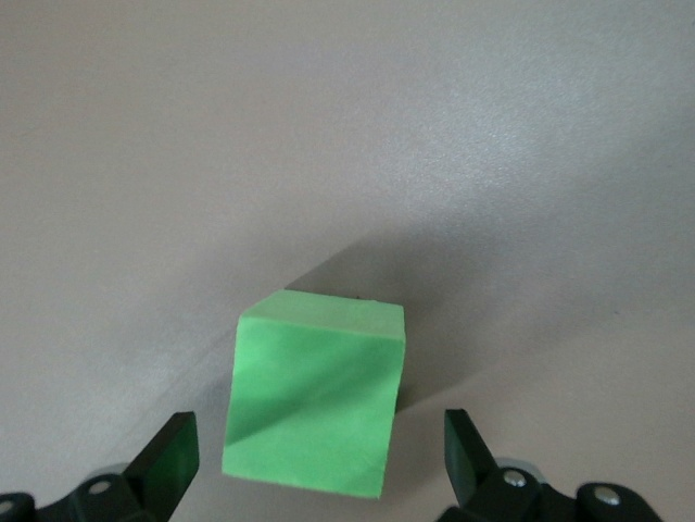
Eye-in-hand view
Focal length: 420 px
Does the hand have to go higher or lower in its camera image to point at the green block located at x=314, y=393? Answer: up
